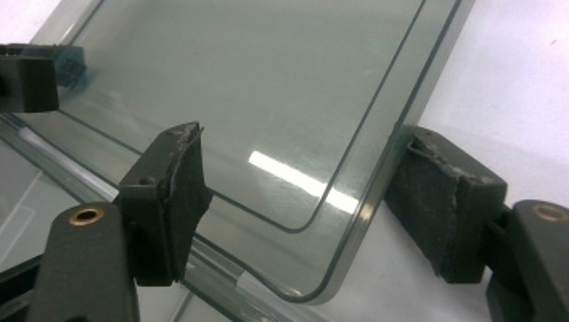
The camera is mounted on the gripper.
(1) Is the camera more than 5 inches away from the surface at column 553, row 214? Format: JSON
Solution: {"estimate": false}
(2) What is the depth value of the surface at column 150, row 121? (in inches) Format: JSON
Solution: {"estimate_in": 6.5}
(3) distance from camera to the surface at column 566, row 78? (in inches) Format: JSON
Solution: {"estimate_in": 4.1}
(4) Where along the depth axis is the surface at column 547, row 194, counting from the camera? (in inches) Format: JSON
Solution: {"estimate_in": 3.7}
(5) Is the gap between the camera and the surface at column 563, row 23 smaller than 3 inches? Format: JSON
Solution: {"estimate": false}
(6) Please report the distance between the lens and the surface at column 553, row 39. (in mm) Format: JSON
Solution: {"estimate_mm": 111}
